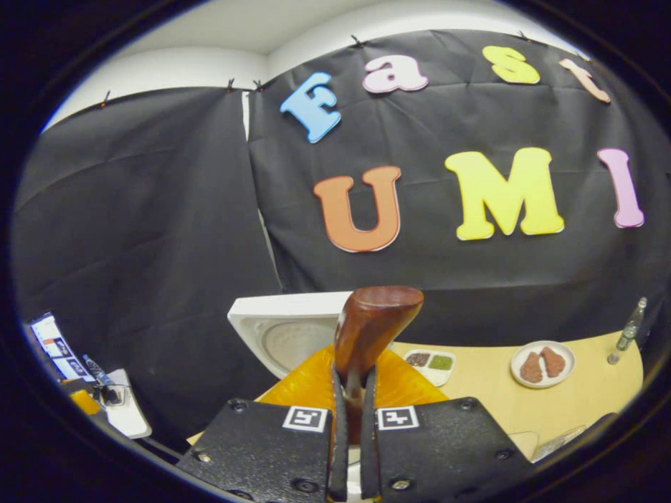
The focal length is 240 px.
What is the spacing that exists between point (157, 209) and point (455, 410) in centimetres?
100.9

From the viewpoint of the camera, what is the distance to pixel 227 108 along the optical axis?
774 mm

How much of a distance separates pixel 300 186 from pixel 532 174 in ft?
2.80

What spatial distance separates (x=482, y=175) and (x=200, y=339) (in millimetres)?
1227

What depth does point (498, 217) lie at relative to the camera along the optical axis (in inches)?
22.34

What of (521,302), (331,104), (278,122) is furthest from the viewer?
(278,122)

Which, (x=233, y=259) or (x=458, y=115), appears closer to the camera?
(x=458, y=115)

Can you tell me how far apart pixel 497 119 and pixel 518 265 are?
0.55m

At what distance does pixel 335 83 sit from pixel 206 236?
88.3 cm

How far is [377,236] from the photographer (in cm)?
77.8

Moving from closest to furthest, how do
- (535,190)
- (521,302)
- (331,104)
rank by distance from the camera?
1. (535,190)
2. (521,302)
3. (331,104)

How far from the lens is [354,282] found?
0.86 metres

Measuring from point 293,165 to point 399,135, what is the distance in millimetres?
449

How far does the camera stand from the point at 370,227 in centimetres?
78.5

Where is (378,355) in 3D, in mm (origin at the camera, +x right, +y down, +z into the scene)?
(19, 52, 92)

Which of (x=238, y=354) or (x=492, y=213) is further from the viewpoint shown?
(x=238, y=354)

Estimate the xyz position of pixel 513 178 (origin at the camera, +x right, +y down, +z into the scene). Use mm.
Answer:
(542, -263, 516)

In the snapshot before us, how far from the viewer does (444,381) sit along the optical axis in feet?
1.51

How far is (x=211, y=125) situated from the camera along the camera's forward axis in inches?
28.86

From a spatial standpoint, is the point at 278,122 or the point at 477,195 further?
the point at 278,122

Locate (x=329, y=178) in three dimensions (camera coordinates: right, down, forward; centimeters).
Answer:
(-2.5, -30.7, 82.0)

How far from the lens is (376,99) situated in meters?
0.68

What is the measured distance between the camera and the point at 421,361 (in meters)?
0.57
